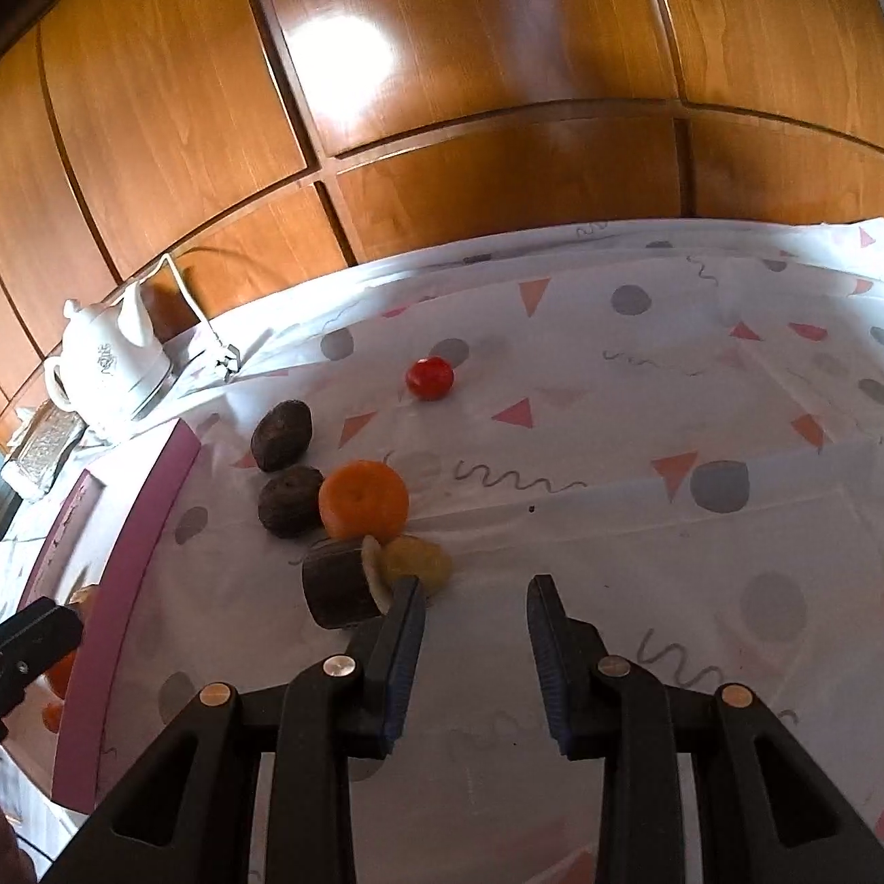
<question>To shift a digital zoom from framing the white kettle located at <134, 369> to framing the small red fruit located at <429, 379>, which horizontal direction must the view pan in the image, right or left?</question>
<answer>right</answer>
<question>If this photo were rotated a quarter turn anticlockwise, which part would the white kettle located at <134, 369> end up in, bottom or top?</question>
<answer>bottom</answer>
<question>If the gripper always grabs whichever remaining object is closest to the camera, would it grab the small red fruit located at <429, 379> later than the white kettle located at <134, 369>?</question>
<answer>no</answer>
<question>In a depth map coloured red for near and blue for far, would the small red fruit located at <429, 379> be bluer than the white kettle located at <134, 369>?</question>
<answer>no</answer>
